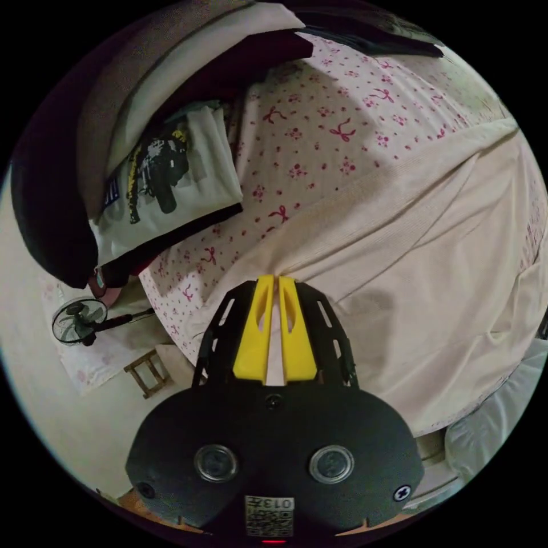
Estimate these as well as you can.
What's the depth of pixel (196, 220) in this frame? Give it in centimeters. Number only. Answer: 12.6
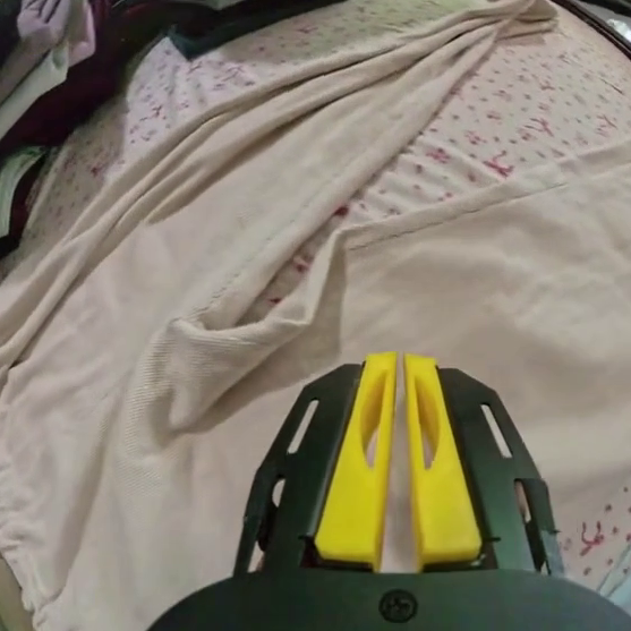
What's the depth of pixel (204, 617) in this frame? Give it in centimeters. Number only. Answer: 4.1
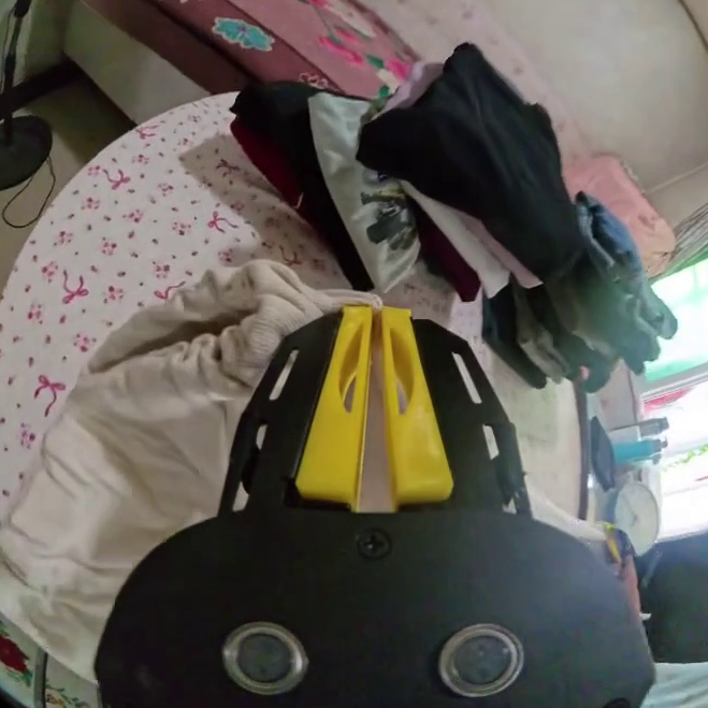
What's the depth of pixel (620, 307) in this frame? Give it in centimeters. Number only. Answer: 32.7
